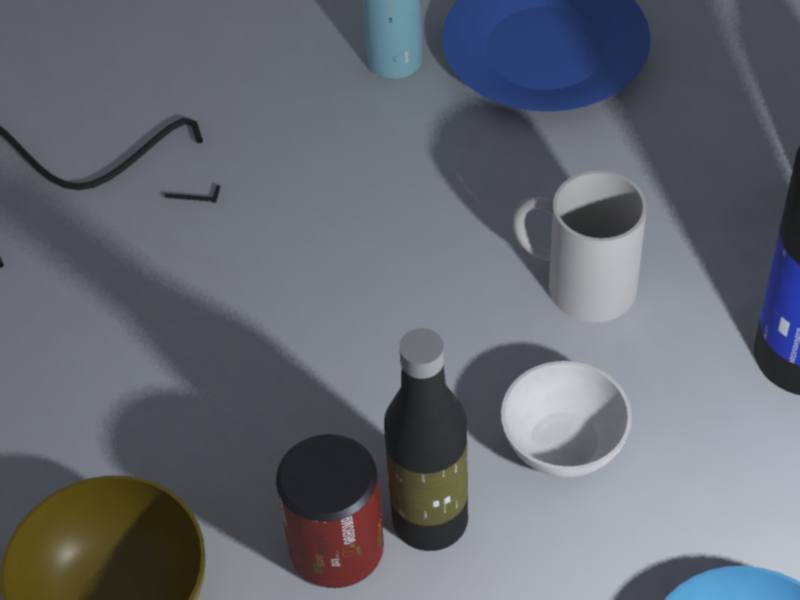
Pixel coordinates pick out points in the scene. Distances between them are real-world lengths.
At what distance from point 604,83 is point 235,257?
389 millimetres

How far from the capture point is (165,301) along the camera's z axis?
1452 mm

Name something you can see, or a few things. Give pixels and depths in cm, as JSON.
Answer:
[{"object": "bowl", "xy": [566, 418], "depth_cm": 135.7}, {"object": "can", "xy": [331, 510], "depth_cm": 119.2}]

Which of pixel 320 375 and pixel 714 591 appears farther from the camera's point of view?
pixel 320 375

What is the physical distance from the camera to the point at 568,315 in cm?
142.5

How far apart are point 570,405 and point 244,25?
552 mm

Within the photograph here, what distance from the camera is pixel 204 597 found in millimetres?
1277

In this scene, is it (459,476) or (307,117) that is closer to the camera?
(459,476)

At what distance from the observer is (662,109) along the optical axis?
5.140 feet

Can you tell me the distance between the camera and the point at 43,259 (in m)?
1.486

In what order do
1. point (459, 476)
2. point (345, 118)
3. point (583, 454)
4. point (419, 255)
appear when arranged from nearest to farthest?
point (459, 476)
point (583, 454)
point (419, 255)
point (345, 118)

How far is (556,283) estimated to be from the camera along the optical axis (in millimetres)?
1410

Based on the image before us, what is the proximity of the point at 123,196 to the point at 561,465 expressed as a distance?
1.595 ft

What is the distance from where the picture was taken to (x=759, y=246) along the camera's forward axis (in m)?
1.463

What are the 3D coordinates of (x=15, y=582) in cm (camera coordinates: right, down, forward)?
(-28.7, 21.1, 124.3)

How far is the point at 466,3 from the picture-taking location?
5.381 feet

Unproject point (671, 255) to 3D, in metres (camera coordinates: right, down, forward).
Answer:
(0.238, -0.039, 1.461)

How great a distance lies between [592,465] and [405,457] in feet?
0.565
